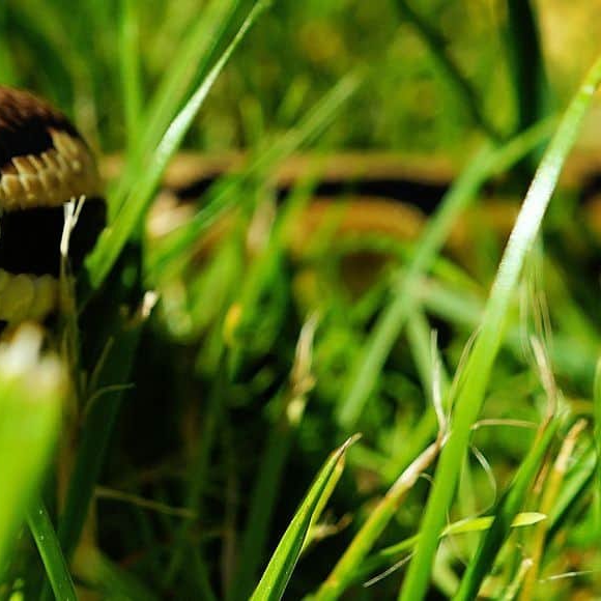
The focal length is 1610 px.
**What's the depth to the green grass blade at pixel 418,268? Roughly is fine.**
18 centimeters

